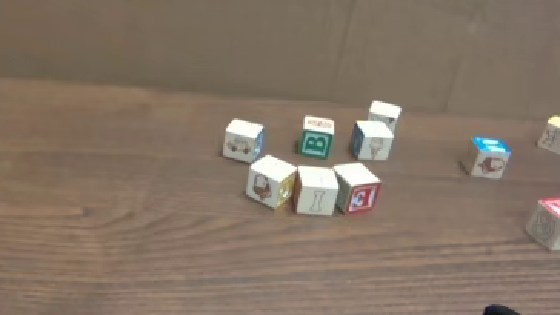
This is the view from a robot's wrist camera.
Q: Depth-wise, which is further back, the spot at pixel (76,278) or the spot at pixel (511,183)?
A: spot at pixel (511,183)
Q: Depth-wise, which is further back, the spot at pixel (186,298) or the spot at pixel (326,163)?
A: spot at pixel (326,163)
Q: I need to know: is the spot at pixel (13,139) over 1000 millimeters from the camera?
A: no
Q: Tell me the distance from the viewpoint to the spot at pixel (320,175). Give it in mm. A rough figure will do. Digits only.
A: 415
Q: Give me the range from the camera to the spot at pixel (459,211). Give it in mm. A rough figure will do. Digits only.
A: 465
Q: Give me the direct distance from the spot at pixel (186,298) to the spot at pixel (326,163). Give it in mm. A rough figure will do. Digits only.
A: 227
